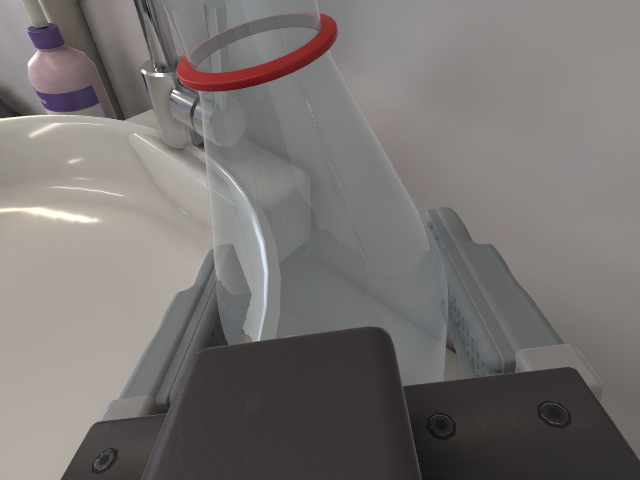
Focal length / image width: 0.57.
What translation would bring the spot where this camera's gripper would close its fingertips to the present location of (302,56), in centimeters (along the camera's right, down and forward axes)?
(-0.8, -3.7, -9.5)

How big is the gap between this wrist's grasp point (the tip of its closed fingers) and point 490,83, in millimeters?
145

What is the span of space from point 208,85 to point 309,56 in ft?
0.058

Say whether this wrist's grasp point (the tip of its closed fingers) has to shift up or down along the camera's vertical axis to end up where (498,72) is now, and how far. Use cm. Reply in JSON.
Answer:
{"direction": "up", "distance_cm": 10.0}

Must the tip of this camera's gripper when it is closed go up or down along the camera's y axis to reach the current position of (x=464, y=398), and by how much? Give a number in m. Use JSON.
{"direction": "down", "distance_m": 0.021}

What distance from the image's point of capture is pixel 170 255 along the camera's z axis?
405 millimetres

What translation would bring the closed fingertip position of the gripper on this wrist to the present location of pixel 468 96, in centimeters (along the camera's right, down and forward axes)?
(8.4, -9.3, 7.0)

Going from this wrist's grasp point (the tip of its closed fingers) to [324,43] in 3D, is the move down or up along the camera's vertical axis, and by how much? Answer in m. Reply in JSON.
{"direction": "up", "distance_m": 0.041}

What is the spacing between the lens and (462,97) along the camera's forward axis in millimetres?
230

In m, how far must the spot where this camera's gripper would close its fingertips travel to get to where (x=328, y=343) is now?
0.105

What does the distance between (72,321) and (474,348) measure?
0.376 m

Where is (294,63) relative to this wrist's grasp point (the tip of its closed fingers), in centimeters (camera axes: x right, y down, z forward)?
(-1.0, -3.6, -9.6)

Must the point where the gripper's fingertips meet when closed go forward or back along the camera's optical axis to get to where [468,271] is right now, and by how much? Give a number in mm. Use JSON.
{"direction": "back", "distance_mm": 48}

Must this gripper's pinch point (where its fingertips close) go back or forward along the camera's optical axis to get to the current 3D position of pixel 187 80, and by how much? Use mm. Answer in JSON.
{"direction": "back", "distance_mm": 91}

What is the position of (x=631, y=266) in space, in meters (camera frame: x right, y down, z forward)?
(0.182, 0.015, 0.219)

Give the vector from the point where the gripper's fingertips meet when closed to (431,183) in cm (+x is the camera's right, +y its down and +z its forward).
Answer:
(7.8, -4.9, 12.3)

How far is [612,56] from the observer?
6.84 inches

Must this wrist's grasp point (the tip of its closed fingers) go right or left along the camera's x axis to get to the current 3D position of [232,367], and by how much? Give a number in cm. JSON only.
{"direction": "left", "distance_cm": 1.8}

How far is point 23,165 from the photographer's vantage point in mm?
434
